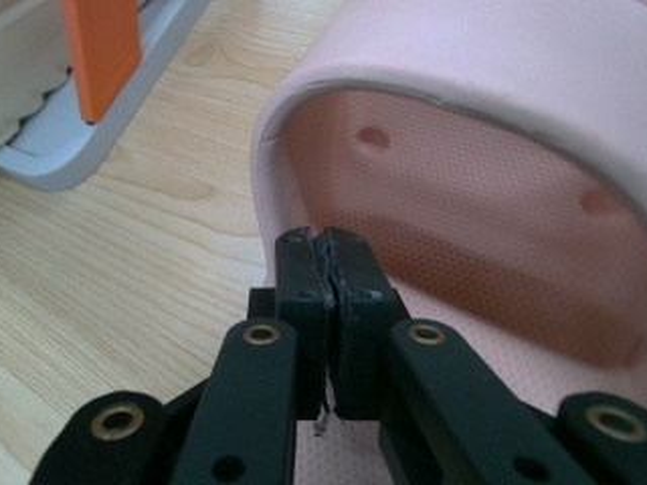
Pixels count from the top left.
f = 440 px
- Which one is closer up, point (x=474, y=263) or point (x=336, y=368)? Reply in plain English.
- Should be point (x=336, y=368).
- How far is the pink slipper @ (x=510, y=203) from where the picture was taken? (Unit: mm) No need to be exact. Reply in plain English.
- I'd say 144 millimeters.
- distance camera point (x=358, y=328)
(Unit: mm) No need to be exact. Reply in plain English.
- 80 millimeters or so.
- whats closer to the camera point (x=474, y=407) or point (x=223, y=269)
Reply in plain English.
- Point (x=474, y=407) sits closer.
- What distance is point (x=43, y=265) from the camera at? (Unit: mm) No need to be exact. Reply in plain English.
- 164 millimeters.
- In this picture, how far from the camera is point (x=77, y=142)? (Unit: mm) No need to be exact. Reply in plain English.
- 170 millimeters from the camera.
